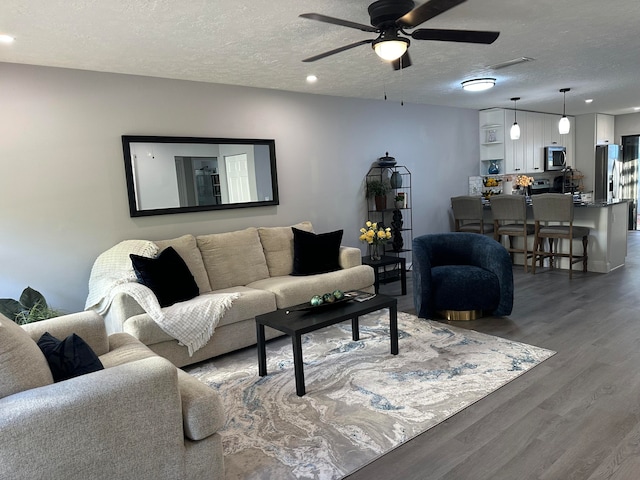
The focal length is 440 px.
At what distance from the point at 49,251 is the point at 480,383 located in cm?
349

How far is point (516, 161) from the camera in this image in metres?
7.59

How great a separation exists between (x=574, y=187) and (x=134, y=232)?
8.63 meters

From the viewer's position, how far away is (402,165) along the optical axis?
630 cm

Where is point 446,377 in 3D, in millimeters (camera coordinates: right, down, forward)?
(866, 942, 3010)

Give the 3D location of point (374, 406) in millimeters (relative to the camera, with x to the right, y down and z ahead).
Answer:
(332, 1014, 2678)

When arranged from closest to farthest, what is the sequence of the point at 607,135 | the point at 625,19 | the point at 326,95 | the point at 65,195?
the point at 625,19 → the point at 65,195 → the point at 326,95 → the point at 607,135

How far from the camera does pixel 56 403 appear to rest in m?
1.64

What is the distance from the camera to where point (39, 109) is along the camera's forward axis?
11.6 feet

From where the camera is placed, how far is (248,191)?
4.78 metres

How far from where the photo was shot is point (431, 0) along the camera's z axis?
2125 millimetres

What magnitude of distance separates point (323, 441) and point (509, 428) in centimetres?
101

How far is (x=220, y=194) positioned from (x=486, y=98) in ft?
13.5

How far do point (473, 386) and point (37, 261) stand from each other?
11.4ft

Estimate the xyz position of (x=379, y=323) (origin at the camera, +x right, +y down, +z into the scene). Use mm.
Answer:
(576, 808, 4254)

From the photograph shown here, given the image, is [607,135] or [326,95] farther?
[607,135]

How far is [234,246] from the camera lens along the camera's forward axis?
172 inches

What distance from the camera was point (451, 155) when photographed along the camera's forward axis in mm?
6996

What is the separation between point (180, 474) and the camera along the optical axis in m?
1.86

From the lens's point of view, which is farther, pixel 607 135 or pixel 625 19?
pixel 607 135

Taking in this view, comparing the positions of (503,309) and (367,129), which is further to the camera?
(367,129)

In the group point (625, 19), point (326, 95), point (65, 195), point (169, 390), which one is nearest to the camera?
point (169, 390)

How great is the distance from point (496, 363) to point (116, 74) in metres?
3.93
